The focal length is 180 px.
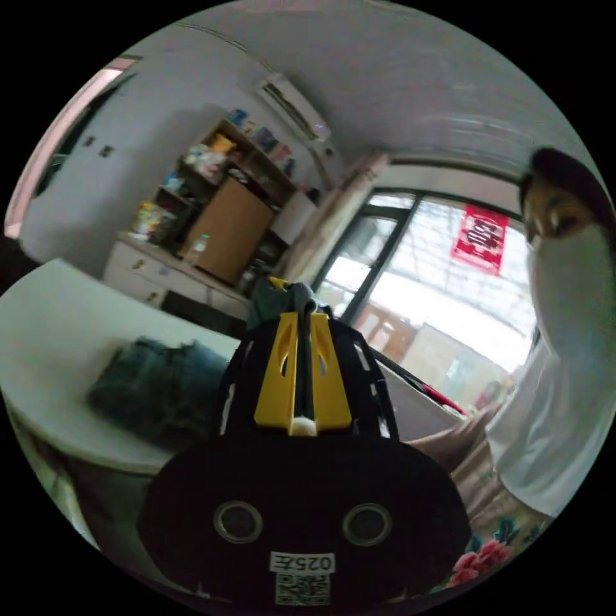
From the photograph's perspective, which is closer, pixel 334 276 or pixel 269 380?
pixel 269 380

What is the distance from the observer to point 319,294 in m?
1.86

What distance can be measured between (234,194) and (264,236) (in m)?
0.45

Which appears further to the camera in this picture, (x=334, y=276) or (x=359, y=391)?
(x=334, y=276)

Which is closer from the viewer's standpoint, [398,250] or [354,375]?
[354,375]

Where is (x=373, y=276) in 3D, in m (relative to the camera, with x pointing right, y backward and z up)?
(0.528, -1.452, 0.316)

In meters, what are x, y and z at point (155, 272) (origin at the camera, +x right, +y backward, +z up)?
(-0.953, -0.833, 0.255)

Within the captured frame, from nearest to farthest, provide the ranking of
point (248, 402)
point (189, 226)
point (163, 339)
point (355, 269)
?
point (248, 402)
point (163, 339)
point (189, 226)
point (355, 269)

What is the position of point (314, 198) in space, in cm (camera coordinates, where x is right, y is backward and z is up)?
(2.7, -167.0, 121.8)

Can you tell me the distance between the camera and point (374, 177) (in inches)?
53.48

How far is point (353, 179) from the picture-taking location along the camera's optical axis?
4.463 feet

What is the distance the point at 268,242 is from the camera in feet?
5.15

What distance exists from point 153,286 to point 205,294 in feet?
1.19

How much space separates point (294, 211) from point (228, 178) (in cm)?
65.5

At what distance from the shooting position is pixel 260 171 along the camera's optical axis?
4.076ft

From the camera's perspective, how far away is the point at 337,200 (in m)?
1.38

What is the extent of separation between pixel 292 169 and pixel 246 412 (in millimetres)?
1982

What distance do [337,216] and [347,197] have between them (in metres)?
0.24

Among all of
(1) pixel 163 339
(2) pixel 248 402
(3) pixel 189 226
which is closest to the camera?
(2) pixel 248 402

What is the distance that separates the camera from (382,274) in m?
1.46

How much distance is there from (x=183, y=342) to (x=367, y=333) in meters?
1.31

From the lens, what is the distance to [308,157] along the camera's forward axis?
1505mm

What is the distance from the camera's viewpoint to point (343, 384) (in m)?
0.07
